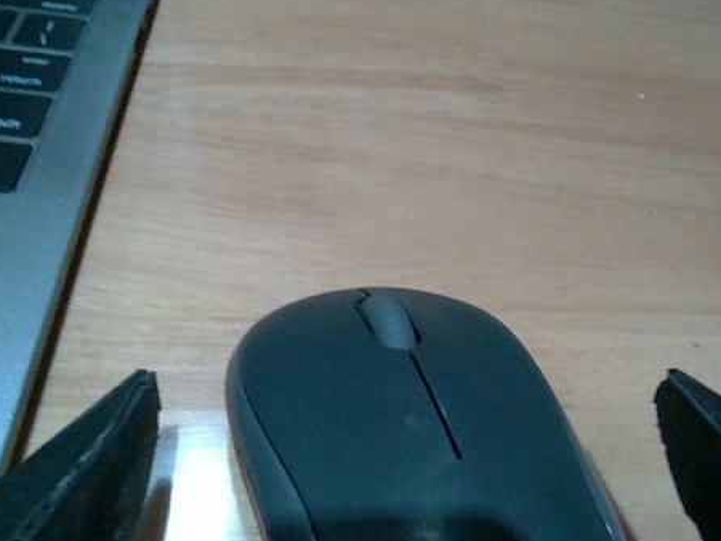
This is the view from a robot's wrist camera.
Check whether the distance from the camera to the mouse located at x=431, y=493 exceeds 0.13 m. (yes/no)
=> no
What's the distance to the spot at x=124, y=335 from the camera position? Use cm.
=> 13.8 cm
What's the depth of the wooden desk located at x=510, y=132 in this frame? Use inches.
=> 8.2 in
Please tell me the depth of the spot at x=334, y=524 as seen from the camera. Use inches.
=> 3.5 in
